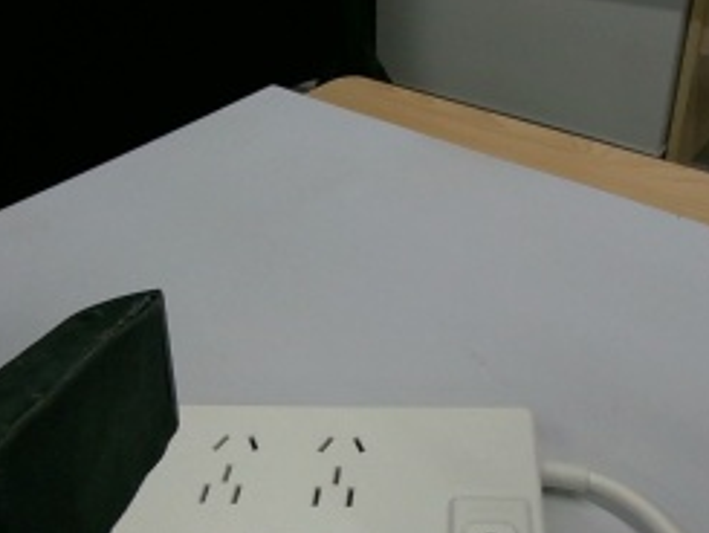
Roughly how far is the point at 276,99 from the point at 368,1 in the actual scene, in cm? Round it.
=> 106 cm
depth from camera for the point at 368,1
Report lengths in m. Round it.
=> 1.53 m
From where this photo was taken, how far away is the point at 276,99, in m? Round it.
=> 0.60 m
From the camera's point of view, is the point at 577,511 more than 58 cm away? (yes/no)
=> no
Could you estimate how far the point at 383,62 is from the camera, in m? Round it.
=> 1.76 m
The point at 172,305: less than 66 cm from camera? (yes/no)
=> yes
